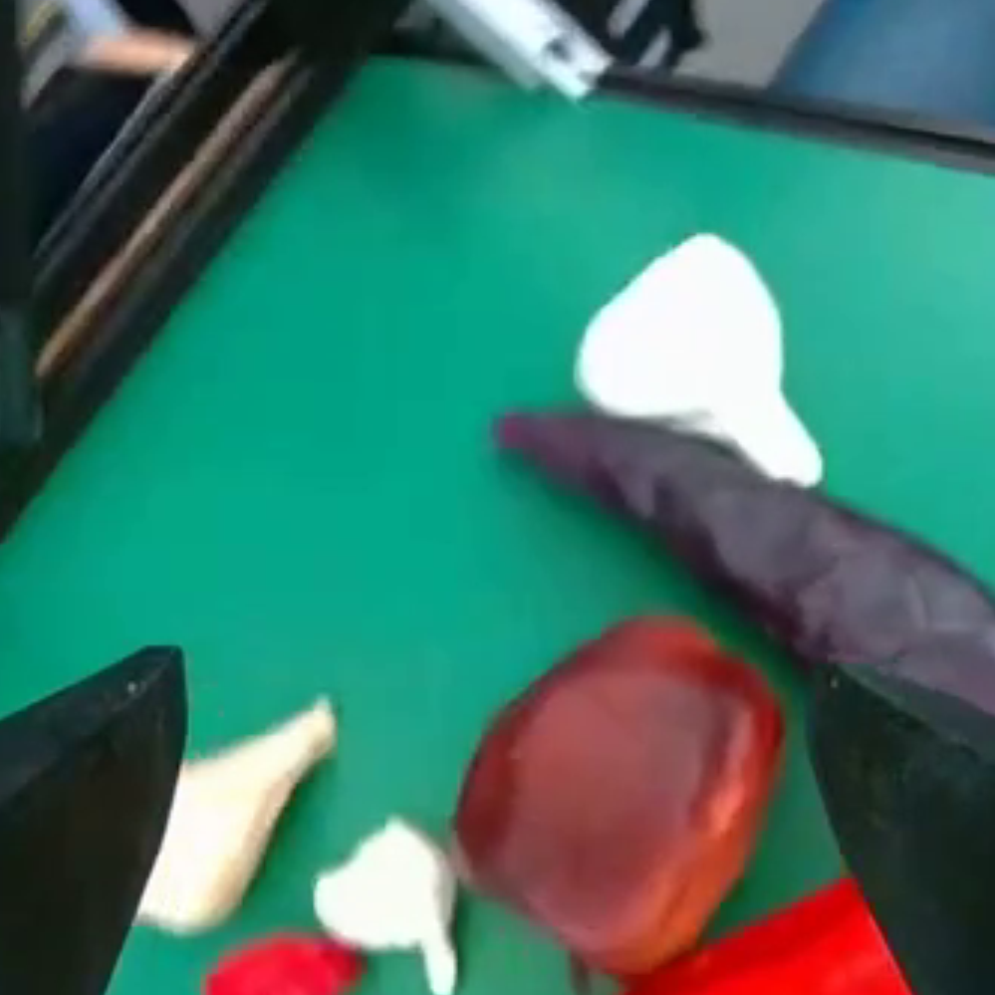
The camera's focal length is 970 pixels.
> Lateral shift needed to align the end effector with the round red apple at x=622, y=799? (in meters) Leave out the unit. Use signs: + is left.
-0.031
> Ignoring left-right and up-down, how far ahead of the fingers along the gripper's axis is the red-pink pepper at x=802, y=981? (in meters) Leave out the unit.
0.053
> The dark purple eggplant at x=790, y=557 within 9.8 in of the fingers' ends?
Yes.
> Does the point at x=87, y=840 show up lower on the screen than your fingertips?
Yes.
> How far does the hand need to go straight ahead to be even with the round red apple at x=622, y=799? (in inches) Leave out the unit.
2.7
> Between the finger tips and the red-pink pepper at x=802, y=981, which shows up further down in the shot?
The red-pink pepper at x=802, y=981.
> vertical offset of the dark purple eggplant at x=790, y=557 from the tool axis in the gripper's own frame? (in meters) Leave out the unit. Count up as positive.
-0.030
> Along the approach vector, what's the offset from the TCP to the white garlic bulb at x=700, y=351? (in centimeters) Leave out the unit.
15.2
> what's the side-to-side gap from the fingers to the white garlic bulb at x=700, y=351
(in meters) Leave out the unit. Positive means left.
-0.062
